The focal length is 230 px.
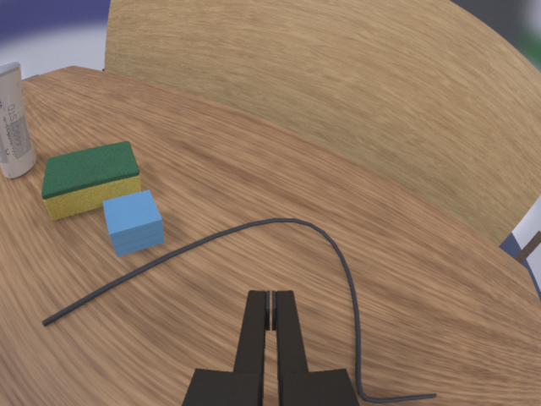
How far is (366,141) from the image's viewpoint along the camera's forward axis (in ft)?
1.811

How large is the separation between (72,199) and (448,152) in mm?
713

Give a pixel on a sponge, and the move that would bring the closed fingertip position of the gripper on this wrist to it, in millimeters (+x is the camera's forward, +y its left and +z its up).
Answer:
(89, 178), offset (36, 160, 78)

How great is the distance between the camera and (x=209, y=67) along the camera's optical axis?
60.0 cm

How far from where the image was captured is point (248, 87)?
0.594 metres

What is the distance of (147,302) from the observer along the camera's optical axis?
5.48 inches

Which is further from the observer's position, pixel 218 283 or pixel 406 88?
pixel 406 88

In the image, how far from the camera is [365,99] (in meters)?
0.498

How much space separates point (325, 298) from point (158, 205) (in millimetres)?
176

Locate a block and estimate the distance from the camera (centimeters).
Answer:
[133, 222], 15.3 centimeters

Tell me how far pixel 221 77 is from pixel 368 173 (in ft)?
1.614

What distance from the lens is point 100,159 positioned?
18.6cm

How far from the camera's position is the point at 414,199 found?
38.0cm

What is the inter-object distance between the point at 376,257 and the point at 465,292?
16.1 cm

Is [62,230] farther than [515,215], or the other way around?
[515,215]

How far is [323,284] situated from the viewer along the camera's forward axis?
0.193 metres

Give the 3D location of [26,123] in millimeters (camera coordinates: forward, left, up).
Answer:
(155, 285, 92)

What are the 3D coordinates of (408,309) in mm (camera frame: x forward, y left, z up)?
(190, -138, -106)

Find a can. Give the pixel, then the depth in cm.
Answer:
(20,138), 14.9 cm

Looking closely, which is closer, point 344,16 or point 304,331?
point 304,331
